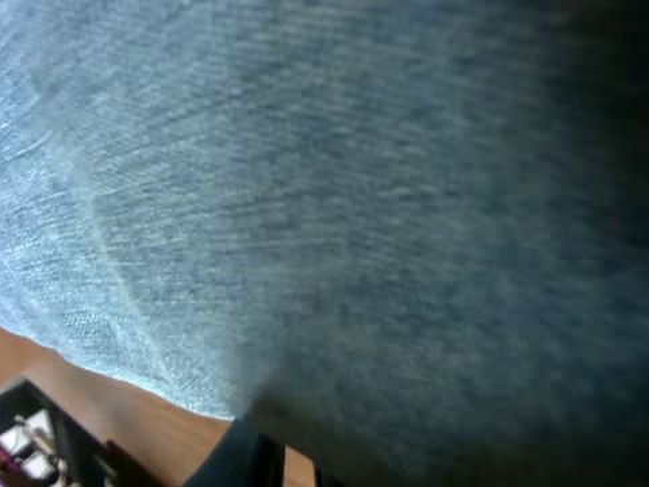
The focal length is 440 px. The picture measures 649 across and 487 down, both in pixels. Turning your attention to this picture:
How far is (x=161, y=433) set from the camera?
0.271 m

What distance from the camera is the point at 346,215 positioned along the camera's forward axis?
2.44 inches

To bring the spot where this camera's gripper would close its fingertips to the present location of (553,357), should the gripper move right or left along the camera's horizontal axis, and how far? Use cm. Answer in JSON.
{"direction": "right", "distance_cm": 3.4}

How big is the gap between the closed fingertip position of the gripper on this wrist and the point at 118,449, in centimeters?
44.9

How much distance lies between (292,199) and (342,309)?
0.018 metres

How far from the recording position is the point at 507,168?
0.052 metres

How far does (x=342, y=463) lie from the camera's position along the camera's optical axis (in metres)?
0.062

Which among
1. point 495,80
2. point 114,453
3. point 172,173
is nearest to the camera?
point 495,80

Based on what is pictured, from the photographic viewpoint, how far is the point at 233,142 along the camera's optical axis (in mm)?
66

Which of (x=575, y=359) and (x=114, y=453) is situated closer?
(x=575, y=359)

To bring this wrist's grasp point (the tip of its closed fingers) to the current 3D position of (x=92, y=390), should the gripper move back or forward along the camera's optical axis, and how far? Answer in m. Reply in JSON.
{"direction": "forward", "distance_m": 0.247}

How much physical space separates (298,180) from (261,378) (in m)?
0.035

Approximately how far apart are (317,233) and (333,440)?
0.031 m

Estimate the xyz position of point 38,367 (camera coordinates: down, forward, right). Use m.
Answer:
(0.145, 0.490, -0.335)

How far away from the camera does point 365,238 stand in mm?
62

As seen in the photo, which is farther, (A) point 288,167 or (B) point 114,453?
(B) point 114,453

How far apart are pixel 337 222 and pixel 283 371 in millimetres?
28

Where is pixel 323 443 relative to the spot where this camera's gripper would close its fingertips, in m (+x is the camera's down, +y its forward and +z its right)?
(-0.003, -0.025, 0.006)

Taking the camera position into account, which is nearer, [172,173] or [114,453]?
[172,173]

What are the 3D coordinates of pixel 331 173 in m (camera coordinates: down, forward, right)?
(-0.010, 0.061, 0.001)

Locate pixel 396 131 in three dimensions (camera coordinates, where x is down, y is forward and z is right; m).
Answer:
(-0.014, 0.055, 0.009)

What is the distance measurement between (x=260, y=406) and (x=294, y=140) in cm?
4.4

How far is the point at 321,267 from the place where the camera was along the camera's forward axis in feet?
0.217

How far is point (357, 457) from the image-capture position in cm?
6.2

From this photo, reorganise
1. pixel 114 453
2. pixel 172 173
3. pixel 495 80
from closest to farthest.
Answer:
pixel 495 80 → pixel 172 173 → pixel 114 453

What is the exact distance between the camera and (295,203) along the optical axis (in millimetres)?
65

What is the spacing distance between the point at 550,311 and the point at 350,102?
3.6cm
